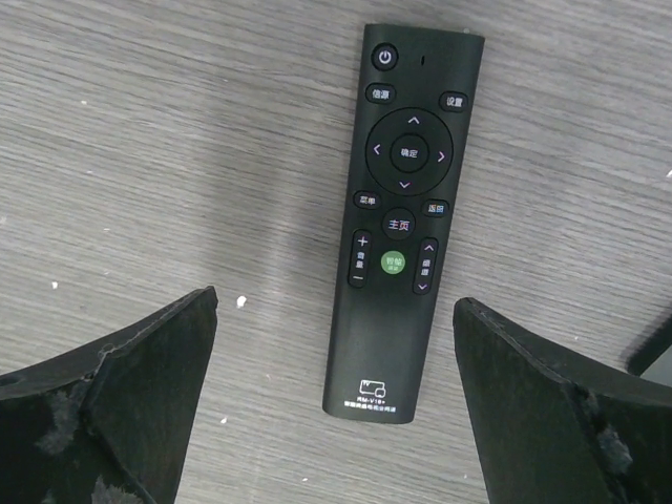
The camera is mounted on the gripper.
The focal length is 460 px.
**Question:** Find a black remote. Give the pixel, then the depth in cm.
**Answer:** [406, 221], 16.2 centimetres

